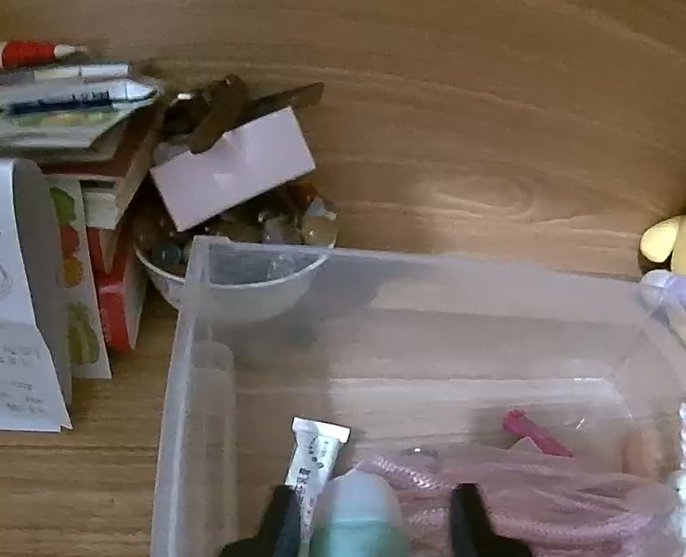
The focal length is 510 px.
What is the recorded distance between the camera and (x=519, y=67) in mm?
293

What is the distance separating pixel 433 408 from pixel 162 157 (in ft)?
0.598

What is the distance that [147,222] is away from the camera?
0.774ft

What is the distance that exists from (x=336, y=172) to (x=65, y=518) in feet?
0.808

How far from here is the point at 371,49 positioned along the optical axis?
0.903 ft

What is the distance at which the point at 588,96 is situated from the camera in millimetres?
309

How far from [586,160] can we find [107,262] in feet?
1.059

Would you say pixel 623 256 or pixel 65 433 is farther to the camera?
pixel 623 256

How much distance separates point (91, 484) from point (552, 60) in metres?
0.354

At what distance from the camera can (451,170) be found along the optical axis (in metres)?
0.329

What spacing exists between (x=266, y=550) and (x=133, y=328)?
175mm

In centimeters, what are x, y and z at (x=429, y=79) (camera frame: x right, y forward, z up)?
(5.0, 29.1, 12.5)

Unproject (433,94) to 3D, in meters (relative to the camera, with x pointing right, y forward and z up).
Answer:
(0.054, 0.297, 0.117)

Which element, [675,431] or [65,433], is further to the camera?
[675,431]

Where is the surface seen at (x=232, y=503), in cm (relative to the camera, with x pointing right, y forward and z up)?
(-4.6, 18.5, -8.9)

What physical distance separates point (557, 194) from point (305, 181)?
0.615 ft

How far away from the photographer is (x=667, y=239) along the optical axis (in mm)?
363

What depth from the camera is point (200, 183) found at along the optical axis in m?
0.225

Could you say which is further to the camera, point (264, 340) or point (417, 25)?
point (417, 25)

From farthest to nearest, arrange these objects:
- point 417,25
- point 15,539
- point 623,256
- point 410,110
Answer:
point 623,256 → point 410,110 → point 417,25 → point 15,539

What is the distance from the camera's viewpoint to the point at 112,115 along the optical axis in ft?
0.544

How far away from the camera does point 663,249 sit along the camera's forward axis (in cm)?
36.5

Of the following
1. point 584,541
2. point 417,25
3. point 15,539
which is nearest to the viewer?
point 584,541
